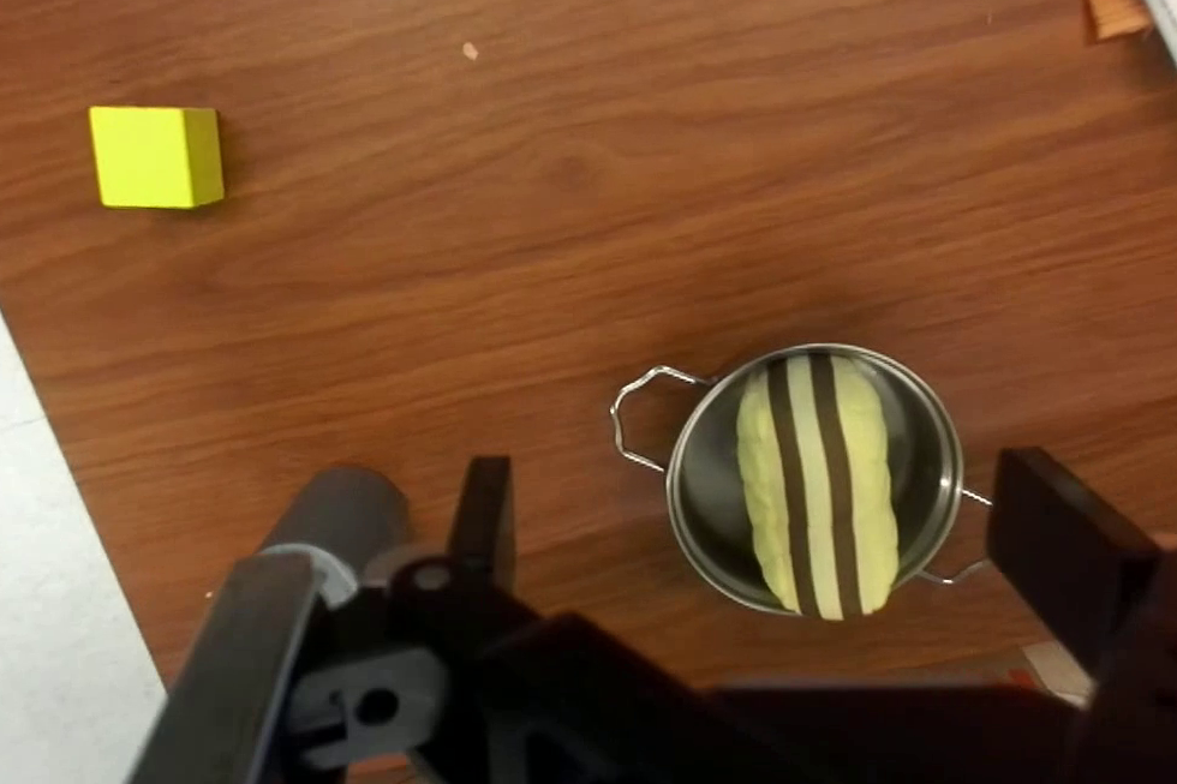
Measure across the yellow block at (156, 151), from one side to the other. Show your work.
Physical span ≈ 3.0 cm
Edge pixels: (156, 108), (156, 207)
Span in the image = 207 - 108 = 99 px
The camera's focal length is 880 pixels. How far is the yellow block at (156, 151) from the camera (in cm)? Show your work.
Distance from the camera = focal length × physical span / span in the image = 880 × 3.0 / 99 = 26.7 cm
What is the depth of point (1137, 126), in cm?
29.7
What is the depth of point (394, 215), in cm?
31.1
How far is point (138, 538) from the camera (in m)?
0.352
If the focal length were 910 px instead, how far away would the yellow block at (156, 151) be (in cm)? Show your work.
Distance from the camera = focal length × physical span / span in the image = 910 × 3.0 / 99 = 27.6 cm
